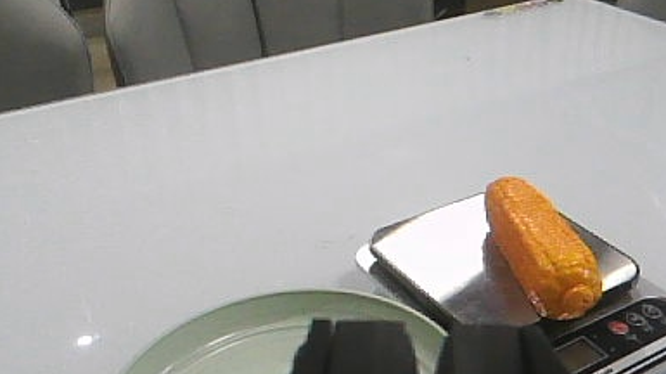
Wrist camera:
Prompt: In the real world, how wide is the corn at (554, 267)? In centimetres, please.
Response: 4.5 cm.

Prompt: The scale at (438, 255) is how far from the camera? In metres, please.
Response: 0.554 m.

